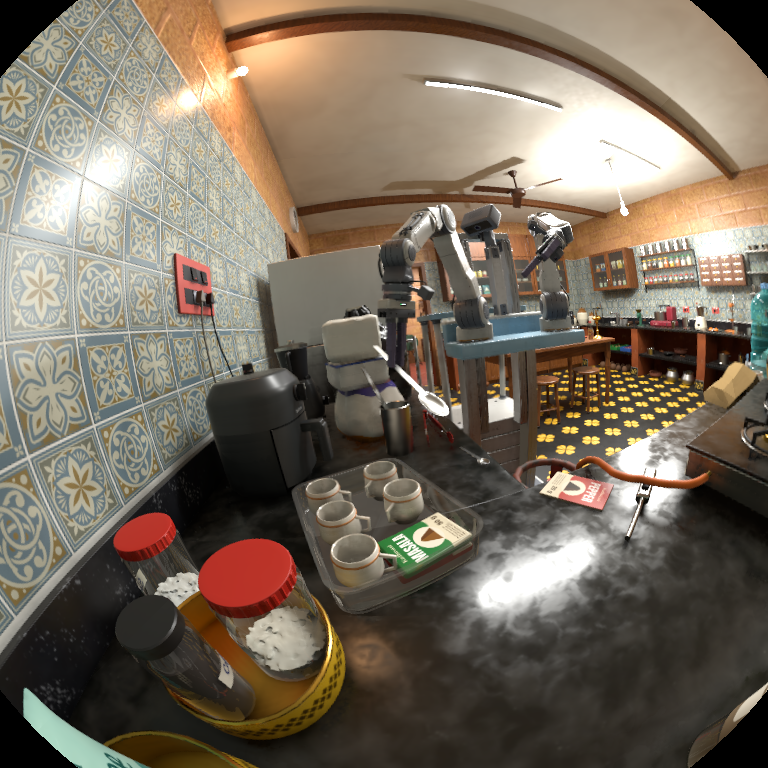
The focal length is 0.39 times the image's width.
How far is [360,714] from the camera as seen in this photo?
15.4cm

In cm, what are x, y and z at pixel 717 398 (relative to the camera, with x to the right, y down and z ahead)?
(113.0, 4.9, 53.7)

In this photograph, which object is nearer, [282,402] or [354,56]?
[282,402]

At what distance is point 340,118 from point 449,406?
2.262m

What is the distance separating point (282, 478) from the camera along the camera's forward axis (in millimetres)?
602

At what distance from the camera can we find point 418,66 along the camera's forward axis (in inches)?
43.09

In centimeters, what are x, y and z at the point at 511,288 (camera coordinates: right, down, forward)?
(53.5, -40.1, 112.0)

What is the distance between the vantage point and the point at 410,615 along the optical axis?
0.930 ft

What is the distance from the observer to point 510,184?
302.7cm

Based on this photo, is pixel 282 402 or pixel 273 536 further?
pixel 282 402

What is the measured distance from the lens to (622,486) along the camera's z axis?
0.411 metres

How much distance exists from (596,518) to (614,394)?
3.669m

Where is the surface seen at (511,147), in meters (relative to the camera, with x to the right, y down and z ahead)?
(1.288, -2.390, 2.121)

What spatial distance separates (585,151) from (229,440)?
12.622 feet

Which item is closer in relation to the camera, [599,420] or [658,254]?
[599,420]

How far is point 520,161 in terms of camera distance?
2394 mm

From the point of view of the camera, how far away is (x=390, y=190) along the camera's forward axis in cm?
314.3

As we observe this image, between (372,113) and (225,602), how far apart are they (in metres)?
2.678

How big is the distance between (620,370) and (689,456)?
16.431 feet

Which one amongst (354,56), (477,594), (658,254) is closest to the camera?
(477,594)

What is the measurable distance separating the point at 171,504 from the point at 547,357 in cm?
292.1

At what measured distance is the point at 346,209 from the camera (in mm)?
3568

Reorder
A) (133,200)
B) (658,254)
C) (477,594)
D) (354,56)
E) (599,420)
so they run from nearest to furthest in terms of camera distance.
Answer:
(477,594) → (133,200) → (354,56) → (599,420) → (658,254)
